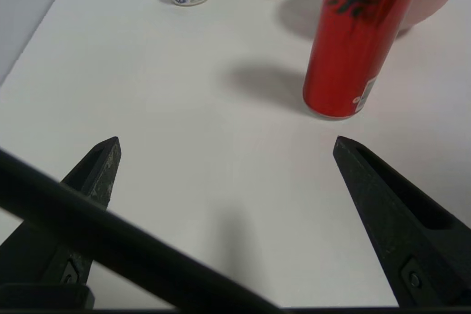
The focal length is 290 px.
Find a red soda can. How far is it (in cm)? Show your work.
Pixel: (344, 55)
Opposite edges: (317, 29), (385, 58)
Size in pixels = sqrt((385 - 317)^2 + (58 - 29)^2) = 74 px
Real size ≈ 5.7 cm
Distance from the camera = focal length * real size / size in pixels = 290 * 5.7 / 74 = 22.3 cm
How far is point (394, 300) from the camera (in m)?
0.169
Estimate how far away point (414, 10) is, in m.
0.292
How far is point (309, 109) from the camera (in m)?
0.274
